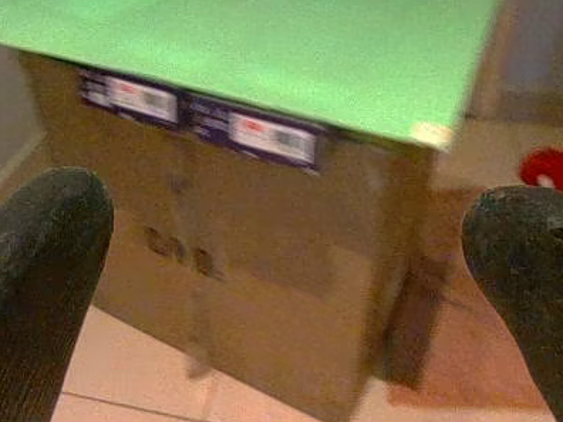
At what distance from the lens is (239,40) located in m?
0.591

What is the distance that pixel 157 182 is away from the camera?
0.705 metres

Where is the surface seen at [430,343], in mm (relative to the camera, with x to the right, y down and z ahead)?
(237, 211, 966)

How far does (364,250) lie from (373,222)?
3.9 centimetres

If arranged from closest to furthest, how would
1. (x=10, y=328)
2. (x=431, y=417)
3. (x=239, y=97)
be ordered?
(x=10, y=328) → (x=239, y=97) → (x=431, y=417)

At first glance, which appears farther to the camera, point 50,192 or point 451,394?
point 451,394

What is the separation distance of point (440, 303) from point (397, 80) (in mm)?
584

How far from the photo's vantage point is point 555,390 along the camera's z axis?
3.39 inches

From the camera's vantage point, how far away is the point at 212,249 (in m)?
0.740

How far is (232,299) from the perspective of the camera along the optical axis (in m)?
0.793

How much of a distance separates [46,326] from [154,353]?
3.036ft

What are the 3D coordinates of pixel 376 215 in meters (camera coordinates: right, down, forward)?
(0.092, 0.004, 0.578)

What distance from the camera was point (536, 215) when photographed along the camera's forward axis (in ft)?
0.281

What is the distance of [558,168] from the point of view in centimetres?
121.3

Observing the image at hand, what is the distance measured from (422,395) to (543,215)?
0.884 metres

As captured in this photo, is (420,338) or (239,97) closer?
(239,97)

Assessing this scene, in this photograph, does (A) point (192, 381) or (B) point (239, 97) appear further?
(A) point (192, 381)

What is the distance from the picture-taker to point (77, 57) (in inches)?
22.06

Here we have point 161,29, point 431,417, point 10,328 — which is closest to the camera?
point 10,328

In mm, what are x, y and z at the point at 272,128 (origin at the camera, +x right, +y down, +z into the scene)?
(-9, -72, 503)

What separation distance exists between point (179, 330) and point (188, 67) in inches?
19.81

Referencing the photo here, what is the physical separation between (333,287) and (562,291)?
1.963 feet

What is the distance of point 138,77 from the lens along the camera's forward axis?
1.769 ft
